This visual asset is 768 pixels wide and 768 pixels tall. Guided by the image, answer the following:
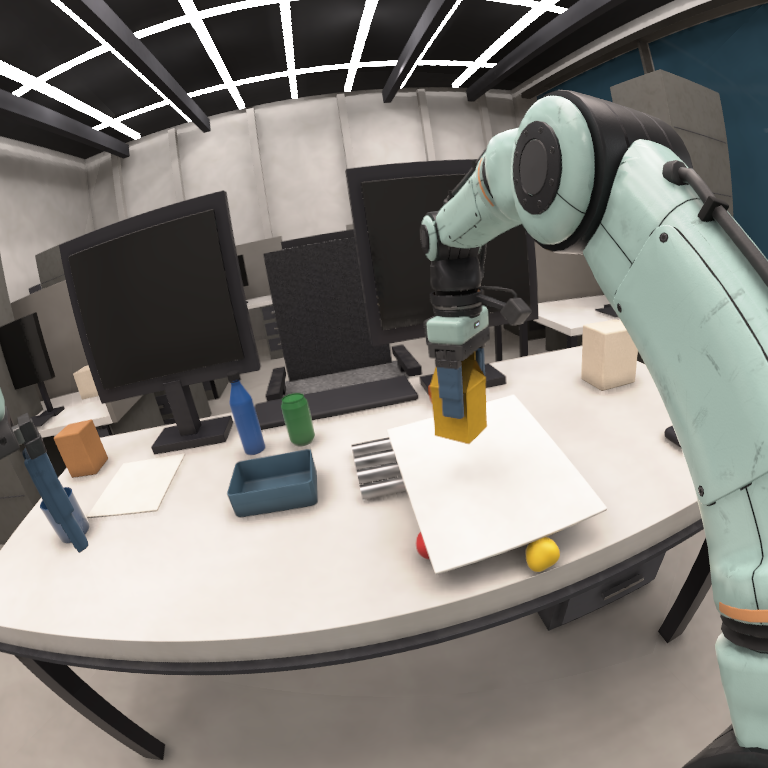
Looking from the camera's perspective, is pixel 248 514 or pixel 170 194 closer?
pixel 248 514

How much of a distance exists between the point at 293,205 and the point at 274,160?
697 millimetres

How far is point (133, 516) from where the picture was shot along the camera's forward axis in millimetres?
691

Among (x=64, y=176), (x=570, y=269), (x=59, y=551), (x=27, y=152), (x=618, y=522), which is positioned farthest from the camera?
(x=64, y=176)

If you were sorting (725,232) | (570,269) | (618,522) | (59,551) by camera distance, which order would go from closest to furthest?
(725,232) < (618,522) < (59,551) < (570,269)

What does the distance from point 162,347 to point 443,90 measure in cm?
568.5

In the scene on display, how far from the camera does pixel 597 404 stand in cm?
88.0

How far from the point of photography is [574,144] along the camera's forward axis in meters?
0.145

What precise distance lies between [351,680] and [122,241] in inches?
54.06

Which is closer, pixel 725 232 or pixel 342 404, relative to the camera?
pixel 725 232

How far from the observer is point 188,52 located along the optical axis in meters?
2.406

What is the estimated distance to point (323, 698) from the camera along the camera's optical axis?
921 millimetres

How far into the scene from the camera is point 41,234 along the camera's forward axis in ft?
10.328

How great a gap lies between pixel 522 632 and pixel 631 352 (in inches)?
36.08

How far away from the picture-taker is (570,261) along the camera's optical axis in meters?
2.288

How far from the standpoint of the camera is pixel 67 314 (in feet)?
6.073

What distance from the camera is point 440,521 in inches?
21.01

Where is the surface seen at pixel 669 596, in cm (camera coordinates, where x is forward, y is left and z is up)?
(99.5, -99.4, -74.0)

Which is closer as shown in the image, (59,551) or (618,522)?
(618,522)

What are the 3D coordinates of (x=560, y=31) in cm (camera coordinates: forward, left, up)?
(229.8, -156.9, 313.4)

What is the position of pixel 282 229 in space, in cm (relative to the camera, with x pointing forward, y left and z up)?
(494.5, 136.0, 207.1)

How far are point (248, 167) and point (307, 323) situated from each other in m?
3.973

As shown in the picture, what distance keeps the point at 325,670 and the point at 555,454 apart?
1007 millimetres
